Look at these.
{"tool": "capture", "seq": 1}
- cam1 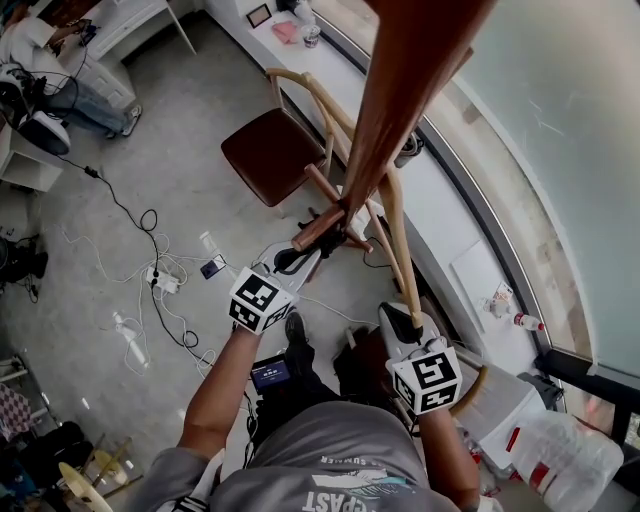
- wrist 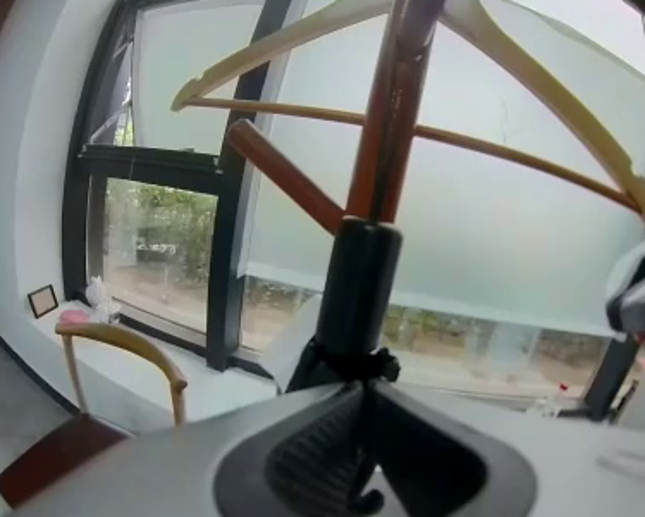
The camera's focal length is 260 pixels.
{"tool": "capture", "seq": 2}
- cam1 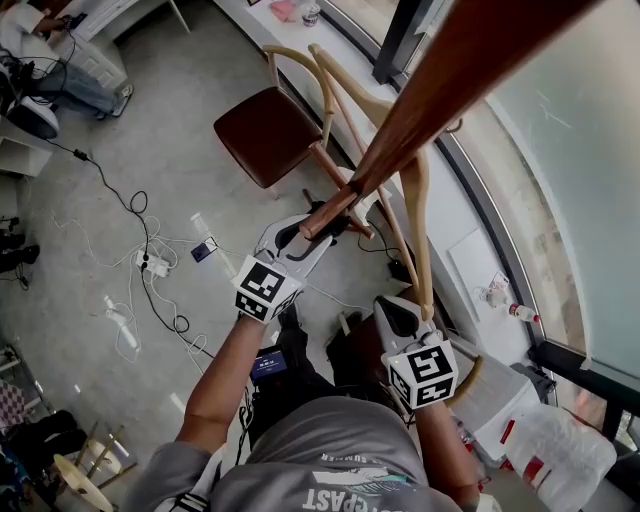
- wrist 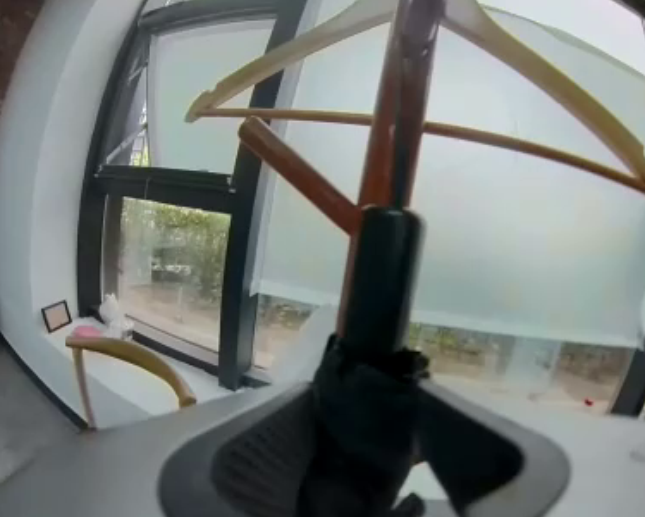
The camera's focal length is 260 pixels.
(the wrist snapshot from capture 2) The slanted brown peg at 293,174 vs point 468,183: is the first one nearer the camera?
Yes
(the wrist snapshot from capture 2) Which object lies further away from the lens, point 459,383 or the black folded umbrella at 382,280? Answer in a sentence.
From the camera's viewpoint, the farther of point 459,383 and the black folded umbrella at 382,280 is point 459,383.
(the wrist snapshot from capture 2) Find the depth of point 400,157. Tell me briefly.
Point 400,157 is at a depth of 14.1 centimeters.
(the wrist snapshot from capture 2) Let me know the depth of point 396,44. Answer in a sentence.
By my estimate, point 396,44 is 13.8 centimeters from the camera.
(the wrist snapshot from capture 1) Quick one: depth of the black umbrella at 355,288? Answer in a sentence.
The black umbrella at 355,288 is at a depth of 12.1 centimeters.
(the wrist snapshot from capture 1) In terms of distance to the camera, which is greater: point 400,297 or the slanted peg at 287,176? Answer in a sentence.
In terms of distance to the camera, between point 400,297 and the slanted peg at 287,176 the larger belongs to point 400,297.
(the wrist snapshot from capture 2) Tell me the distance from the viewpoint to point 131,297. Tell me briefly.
Point 131,297 sits 130.3 centimeters from the camera.
